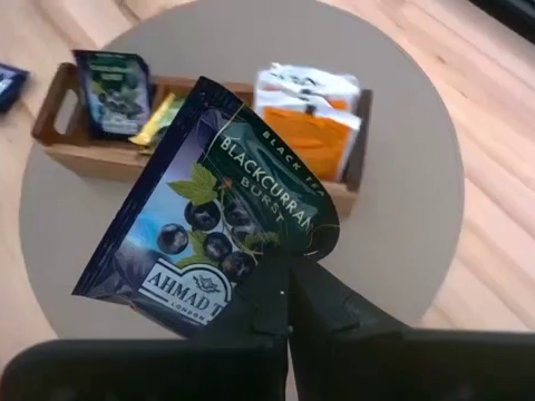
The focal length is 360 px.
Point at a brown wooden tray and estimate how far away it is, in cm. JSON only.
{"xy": [105, 159], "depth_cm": 26.8}
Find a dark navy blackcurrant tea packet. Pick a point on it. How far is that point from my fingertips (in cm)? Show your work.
Where the fingertips would meet: pixel (285, 264), depth ≈ 10.9 cm
Dark navy blackcurrant tea packet: pixel (229, 201), depth ≈ 11.0 cm
Forward = object depth − fingertip depth = 11.0 − 10.9 = 0.1 cm
Right of the fingertips ≈ -1.7 cm
Down from the fingertips ≈ -1.9 cm
Distance = √(forward² + right² + down²) = √(0.1² + (-1.7)² + (-1.9)²) = 2.6 cm
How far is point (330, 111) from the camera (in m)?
0.21
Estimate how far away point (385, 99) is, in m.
0.31
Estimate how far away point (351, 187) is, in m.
0.23
